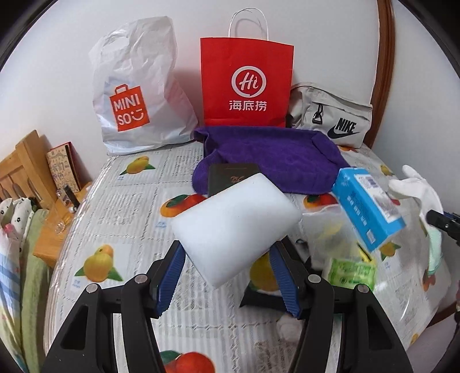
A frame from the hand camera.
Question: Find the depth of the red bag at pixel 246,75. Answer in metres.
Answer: Approx. 0.347 m.

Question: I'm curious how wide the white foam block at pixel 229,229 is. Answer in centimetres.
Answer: Approx. 5.0 cm.

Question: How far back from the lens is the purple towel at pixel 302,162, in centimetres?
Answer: Approx. 38.2 cm.

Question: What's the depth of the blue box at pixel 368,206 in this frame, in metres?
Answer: Approx. 0.222 m.

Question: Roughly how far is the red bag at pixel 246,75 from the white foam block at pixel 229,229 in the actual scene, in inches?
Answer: Approx. 15.7 in.

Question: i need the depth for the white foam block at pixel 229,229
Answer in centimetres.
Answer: Approx. 10.5 cm.

